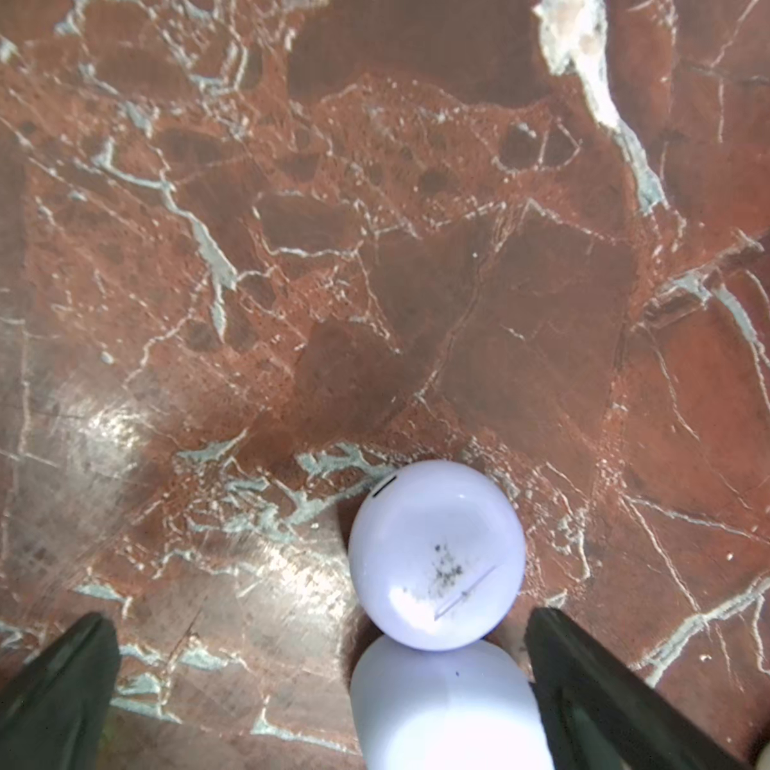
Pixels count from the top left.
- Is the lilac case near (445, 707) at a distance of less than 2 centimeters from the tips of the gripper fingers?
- no
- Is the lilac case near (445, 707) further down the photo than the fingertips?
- yes
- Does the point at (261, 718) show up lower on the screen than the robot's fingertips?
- yes
